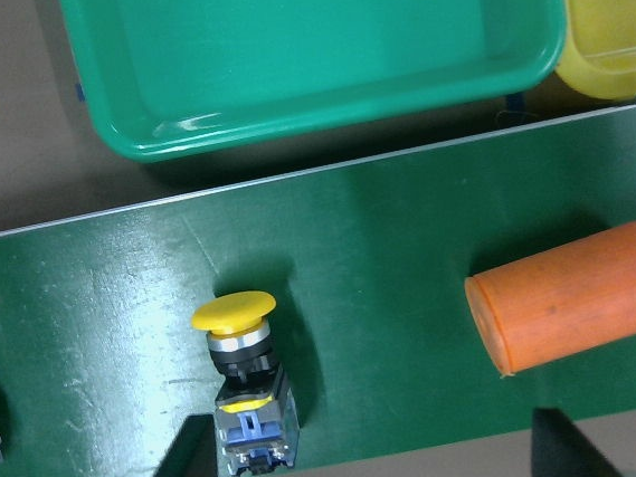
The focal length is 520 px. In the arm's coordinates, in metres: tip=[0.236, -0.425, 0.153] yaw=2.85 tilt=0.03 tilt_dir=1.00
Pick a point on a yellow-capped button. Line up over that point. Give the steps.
Yellow-capped button: at (231, 314)
Going straight down, the gripper lands at: (358, 326)
Error right in the image ≈ -0.057 m
Error up in the image ≈ 0.013 m
Image right, in the arm's axes = (cos(yaw), sin(yaw)) = (cos(2.85), sin(2.85)) = (-0.958, 0.287)
Image up, in the arm's axes = (-sin(yaw), cos(yaw)) = (-0.287, -0.958)
Move = error right × image right + error up × image up = -0.057 × (-0.958, 0.287) + 0.013 × (-0.287, -0.958) = (0.051, -0.029) m
Target = tip + move = (0.236, -0.425) + (0.051, -0.029) = (0.287, -0.454) m
Length of the move = √(0.051² + (-0.029)²) = 0.059 m
Lined up already (within 0.02 m)? 0.059 ≥ 0.02, so no
